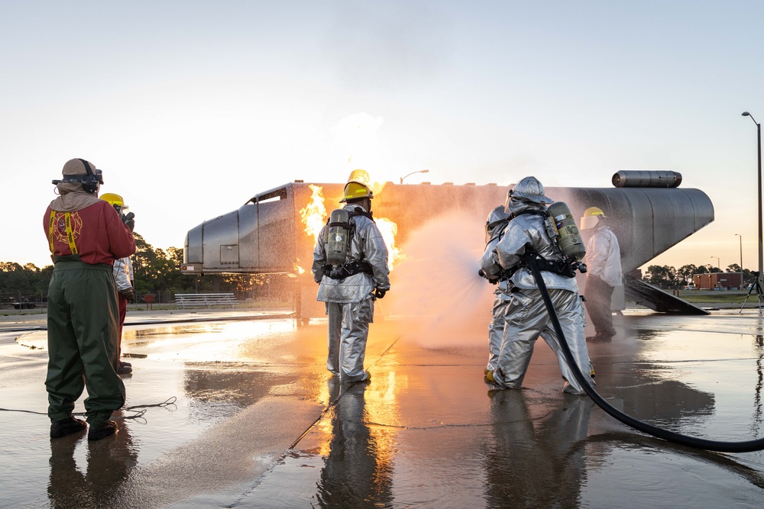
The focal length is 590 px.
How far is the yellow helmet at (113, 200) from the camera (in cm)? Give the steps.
Endpoints: (102, 193), (125, 205)
Real size: about 33.3 cm
Size in the image = sqrt((125 - 102)^2 + (205 - 193)^2) = 26 px
Depth = focal length * real size / size in the image = 590 * 33.3 / 26 = 755.7 cm
